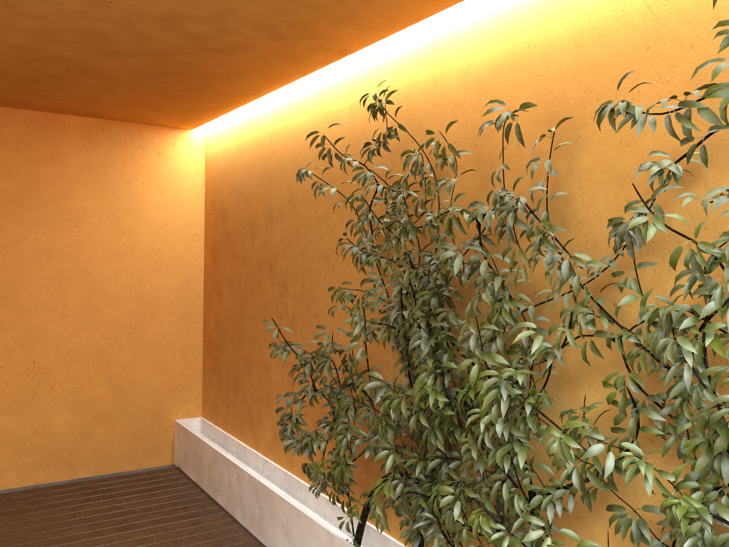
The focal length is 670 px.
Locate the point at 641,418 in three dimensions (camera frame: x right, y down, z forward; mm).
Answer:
(951, 497, 2288)

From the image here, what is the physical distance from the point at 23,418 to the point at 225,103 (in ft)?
9.75

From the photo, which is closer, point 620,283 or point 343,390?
point 620,283

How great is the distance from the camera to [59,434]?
18.0ft

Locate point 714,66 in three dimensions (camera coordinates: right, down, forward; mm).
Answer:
(1089, -646, 2081)

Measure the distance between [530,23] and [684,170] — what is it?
1.01 m

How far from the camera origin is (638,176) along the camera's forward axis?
2.30 meters

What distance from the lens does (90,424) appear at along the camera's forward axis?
221 inches

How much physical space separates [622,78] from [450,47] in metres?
1.40

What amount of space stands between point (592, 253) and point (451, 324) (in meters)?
0.58

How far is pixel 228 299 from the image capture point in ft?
18.3

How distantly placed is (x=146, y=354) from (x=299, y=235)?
2.23m

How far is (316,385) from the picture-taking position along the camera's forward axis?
4.27m

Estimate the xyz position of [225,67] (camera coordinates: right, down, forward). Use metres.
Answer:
(-0.83, -1.23, 4.00)

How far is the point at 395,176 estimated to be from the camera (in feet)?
11.6

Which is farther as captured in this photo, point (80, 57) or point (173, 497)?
point (173, 497)

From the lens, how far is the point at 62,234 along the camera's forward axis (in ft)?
17.9

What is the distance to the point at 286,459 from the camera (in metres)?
4.64

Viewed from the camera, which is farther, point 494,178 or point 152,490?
point 152,490

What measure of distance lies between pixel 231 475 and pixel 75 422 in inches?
63.8

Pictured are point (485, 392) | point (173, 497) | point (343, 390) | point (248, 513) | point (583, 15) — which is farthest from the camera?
point (173, 497)

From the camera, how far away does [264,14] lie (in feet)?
10.2

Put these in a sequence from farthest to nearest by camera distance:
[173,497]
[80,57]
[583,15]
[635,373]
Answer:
1. [173,497]
2. [80,57]
3. [583,15]
4. [635,373]
